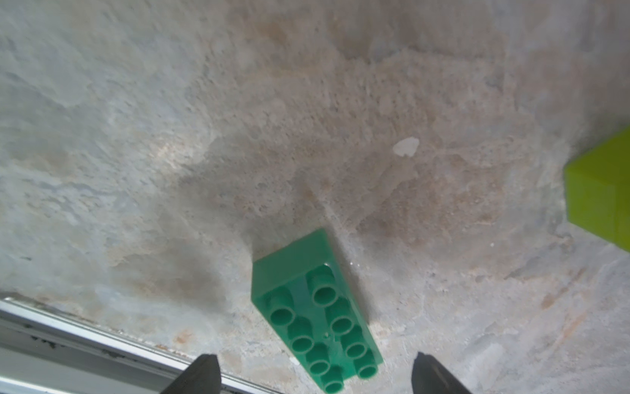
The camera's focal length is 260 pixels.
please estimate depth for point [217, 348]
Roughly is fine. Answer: 11cm
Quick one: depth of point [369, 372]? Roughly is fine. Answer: 10cm
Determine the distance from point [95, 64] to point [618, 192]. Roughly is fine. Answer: 16cm
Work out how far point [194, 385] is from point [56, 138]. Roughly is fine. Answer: 8cm
